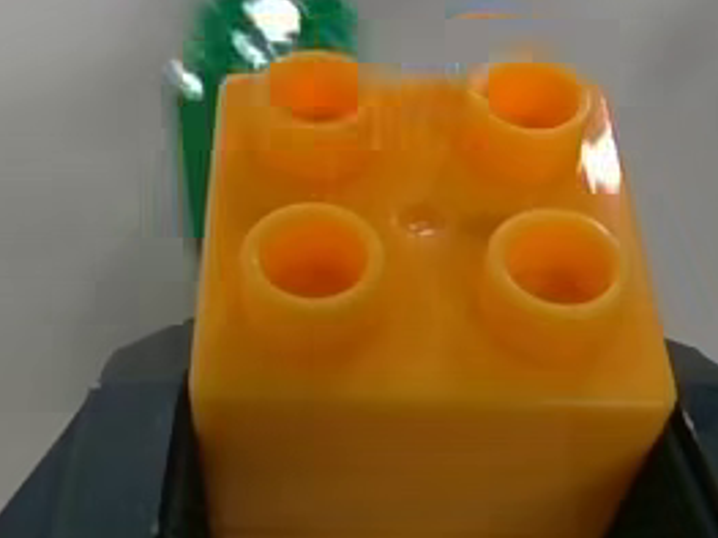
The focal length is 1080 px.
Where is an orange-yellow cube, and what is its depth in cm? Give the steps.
Position in the image: (432, 375)
Edge pixels: (195, 332), (662, 344)
Size in the image = √((662 - 195)² + (344 - 332)²) = 467 px
True size ≈ 3.3 cm
Distance from the camera = focal length × true size / size in the image = 1080 × 3.3 / 467 = 7.6 cm
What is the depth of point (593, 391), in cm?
7.3
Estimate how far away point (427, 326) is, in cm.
7.6
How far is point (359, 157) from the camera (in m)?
0.086
